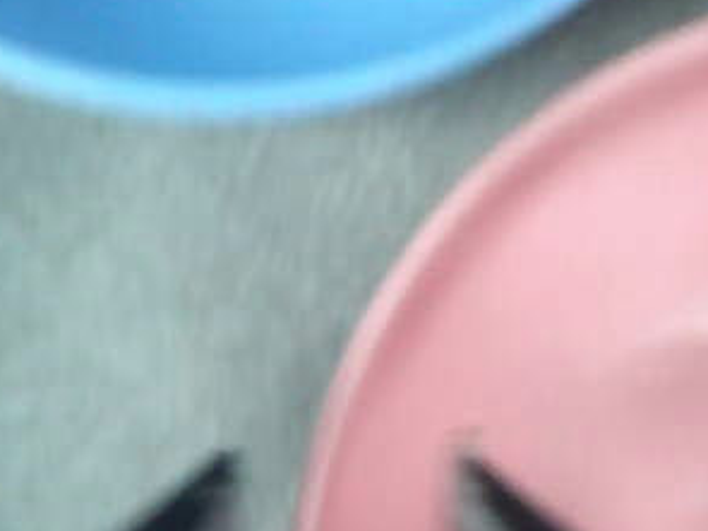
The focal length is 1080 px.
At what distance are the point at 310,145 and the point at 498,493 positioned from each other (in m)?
0.10

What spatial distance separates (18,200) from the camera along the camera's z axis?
199 mm

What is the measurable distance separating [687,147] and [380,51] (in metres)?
0.07

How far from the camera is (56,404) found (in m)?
0.20

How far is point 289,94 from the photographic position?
4.92 inches

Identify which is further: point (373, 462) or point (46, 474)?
point (46, 474)

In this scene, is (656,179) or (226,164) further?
(226,164)

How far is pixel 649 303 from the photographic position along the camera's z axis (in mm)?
195

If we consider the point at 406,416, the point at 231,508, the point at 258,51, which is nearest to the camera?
the point at 231,508

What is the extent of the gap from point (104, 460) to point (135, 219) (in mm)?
45

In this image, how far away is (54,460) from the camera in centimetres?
19.8

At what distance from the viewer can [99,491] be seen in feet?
0.65

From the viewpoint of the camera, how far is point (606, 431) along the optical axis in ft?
0.65

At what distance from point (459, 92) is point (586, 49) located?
0.083 feet

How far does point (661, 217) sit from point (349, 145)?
58 mm

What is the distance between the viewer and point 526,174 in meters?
0.14

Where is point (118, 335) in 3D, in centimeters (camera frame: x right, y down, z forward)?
(-4.3, 1.3, 19.9)

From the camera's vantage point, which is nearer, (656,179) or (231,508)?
(231,508)

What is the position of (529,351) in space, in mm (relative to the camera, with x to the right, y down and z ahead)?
(30, 15, 187)

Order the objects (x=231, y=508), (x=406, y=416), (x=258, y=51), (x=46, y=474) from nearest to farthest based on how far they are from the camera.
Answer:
(x=231, y=508)
(x=258, y=51)
(x=406, y=416)
(x=46, y=474)

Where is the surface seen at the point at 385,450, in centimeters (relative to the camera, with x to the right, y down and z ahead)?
(0.5, 2.8, 16.6)

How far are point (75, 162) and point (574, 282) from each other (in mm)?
93

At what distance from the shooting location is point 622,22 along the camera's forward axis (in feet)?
0.67
